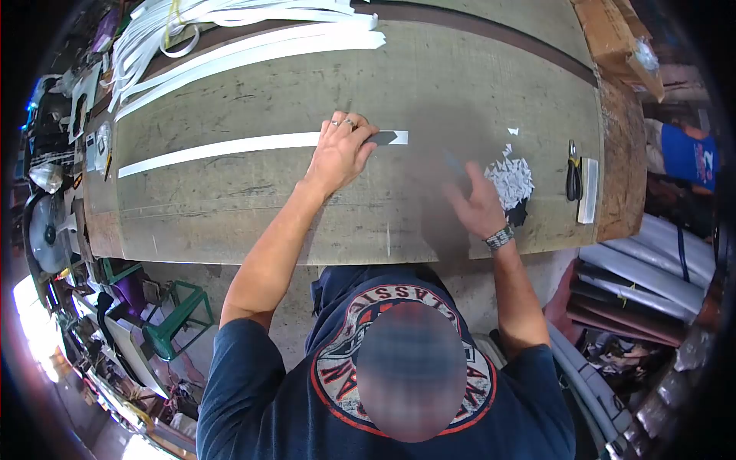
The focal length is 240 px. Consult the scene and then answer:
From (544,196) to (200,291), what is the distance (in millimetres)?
1932

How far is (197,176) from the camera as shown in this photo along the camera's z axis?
0.390 metres

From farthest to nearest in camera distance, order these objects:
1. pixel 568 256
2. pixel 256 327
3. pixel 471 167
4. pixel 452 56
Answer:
pixel 568 256 > pixel 452 56 > pixel 471 167 > pixel 256 327

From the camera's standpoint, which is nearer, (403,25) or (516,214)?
(403,25)

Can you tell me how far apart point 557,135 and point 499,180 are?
23.7 centimetres

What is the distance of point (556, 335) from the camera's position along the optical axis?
1280 mm

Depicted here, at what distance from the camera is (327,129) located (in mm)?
358

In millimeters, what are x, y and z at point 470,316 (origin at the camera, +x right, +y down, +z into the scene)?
(726, 659, 1548)

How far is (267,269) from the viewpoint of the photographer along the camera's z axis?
31.1 cm

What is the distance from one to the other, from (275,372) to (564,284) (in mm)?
2230

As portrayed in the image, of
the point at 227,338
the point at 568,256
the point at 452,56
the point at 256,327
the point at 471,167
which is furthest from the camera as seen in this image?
the point at 568,256

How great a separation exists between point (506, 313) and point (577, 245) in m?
0.440

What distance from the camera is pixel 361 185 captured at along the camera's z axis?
42.8 cm

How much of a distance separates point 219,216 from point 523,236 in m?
0.681

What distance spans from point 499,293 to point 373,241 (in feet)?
0.833

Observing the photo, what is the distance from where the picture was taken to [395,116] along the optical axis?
0.399 m

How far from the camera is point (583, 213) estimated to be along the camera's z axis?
17.67 inches

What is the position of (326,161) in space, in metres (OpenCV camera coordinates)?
(-0.070, -0.100, 0.345)

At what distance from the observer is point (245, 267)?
0.984 ft

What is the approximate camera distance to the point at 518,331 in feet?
1.016

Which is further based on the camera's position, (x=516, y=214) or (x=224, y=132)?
(x=516, y=214)

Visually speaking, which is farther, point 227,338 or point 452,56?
point 452,56

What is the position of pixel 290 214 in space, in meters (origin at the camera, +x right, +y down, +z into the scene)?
(-0.119, -0.018, 0.331)
